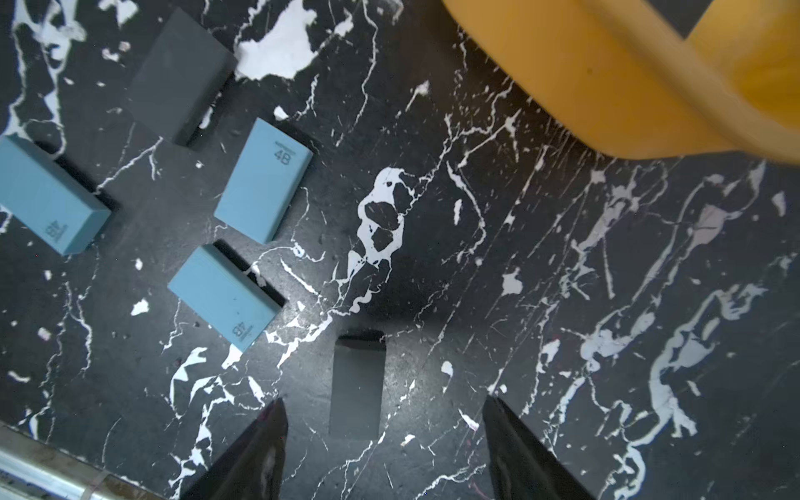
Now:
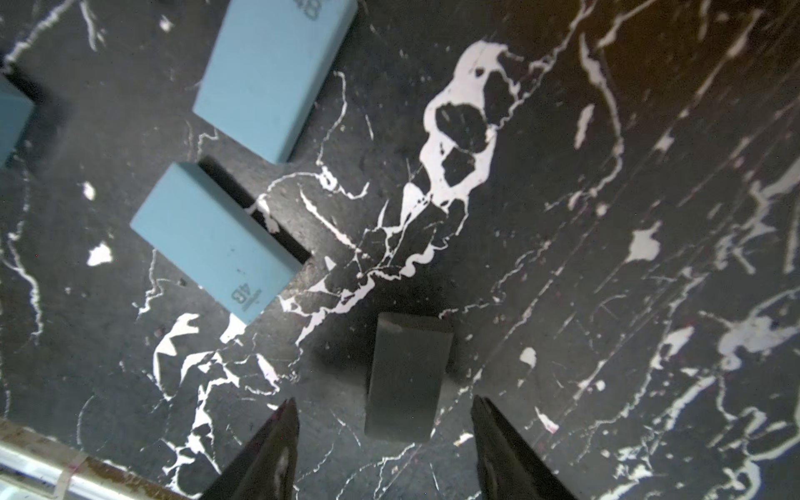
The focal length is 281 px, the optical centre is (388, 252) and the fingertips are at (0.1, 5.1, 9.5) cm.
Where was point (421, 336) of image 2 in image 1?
[366, 356]
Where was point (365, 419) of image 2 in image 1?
[330, 425]
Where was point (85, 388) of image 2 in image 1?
[115, 412]
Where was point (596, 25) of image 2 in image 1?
[454, 156]
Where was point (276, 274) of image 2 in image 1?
[263, 314]
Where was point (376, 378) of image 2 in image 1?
[336, 390]
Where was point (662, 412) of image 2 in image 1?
[554, 408]
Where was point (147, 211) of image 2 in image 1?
[180, 276]
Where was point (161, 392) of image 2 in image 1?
[174, 412]
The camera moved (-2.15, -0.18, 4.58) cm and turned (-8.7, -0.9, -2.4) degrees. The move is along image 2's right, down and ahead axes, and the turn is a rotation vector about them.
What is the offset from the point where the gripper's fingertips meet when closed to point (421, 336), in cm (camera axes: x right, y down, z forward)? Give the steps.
In image 1: (366, 356)
Lens distortion: small
With the camera's turn undone = (366, 356) rotated by (8.7, 0.9, 2.4) degrees = (368, 309)
Parallax in x = 368 - 421 = -53 px
Pixels from centre = 368 - 388 = -20 px
Depth = (focal length × move right - pixels from centre × move ahead) / parallax = (281 × (-2.15) - (-20) × 4.58) / (-53) = (-604.15 - (-91.6)) / (-53) = -512.55 / (-53) = 9.7 cm
Right of the camera ≈ 1.1 cm
Down from the camera ≈ 2.7 cm
Offset = (right, down, depth) - fingertips = (1.1, 2.7, 9.7) - (0.1, 5.1, 9.5) = (1.0, -2.4, 0.2) cm
Between the fingers? no
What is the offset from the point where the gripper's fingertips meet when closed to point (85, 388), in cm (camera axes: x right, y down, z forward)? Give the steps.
In image 1: (115, 412)
Lens distortion: small
With the camera's turn undone = (115, 412) rotated by (8.7, 0.9, 2.4) degrees = (136, 348)
Parallax in x = 136 - 85 = 51 px
Pixels from centre = 136 - 388 = -252 px
Depth = (focal length × move right - pixels from centre × move ahead) / parallax = (281 × (-2.15) - (-252) × 4.58) / 51 = (-604.15 - (-1154.16)) / 51 = 550.01 / 51 = 10.8 cm
Right of the camera ≈ -11.7 cm
Down from the camera ≈ 4.9 cm
Offset = (right, down, depth) - fingertips = (-11.7, 4.9, 10.8) - (0.1, 5.1, 9.5) = (-11.8, -0.2, 1.3) cm
Between the fingers? no
